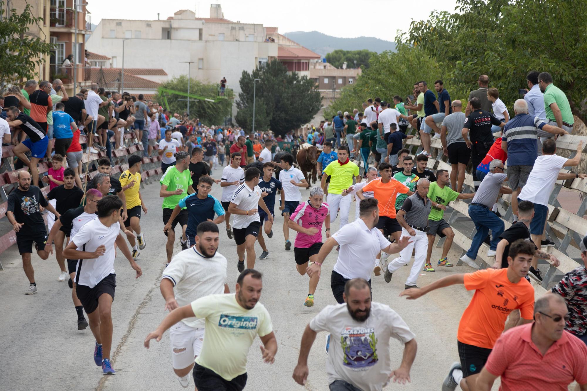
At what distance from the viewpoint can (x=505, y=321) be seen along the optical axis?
19.6ft

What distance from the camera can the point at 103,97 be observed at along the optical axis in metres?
19.9

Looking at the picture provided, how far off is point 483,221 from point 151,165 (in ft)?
60.0

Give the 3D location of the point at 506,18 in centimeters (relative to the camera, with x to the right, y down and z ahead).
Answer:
(587, -488, 1786)

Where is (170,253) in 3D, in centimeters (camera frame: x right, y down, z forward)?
(-225, 105, 1180)

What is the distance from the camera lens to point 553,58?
52.5ft

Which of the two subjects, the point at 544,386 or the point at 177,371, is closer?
the point at 544,386

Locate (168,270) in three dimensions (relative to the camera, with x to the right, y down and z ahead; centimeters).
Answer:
(-118, 71, 612)

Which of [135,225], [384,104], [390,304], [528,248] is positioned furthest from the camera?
[384,104]

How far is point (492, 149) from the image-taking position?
12.9 meters

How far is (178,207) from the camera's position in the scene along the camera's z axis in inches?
446

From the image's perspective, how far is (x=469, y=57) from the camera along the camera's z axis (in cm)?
1920

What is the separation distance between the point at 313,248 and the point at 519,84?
29.8 ft

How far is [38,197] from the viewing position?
10688 millimetres

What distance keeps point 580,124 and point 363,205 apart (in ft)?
65.9

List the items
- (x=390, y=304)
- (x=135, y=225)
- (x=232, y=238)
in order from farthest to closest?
(x=232, y=238) → (x=135, y=225) → (x=390, y=304)

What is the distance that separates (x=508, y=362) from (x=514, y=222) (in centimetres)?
462

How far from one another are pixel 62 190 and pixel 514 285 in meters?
7.83

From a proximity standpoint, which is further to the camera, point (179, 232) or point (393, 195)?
point (179, 232)

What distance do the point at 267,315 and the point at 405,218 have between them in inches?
250

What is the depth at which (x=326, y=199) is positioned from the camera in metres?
14.8

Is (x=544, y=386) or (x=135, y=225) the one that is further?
(x=135, y=225)

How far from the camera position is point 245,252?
550 inches
